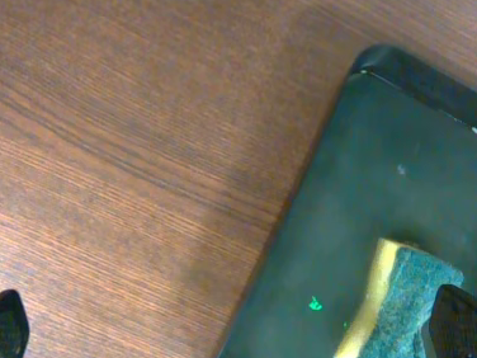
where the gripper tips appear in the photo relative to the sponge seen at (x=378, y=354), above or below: above
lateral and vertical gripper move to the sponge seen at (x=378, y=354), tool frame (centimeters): right: 9.5, then down: 15.5
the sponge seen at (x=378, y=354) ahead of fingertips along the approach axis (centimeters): 11.4
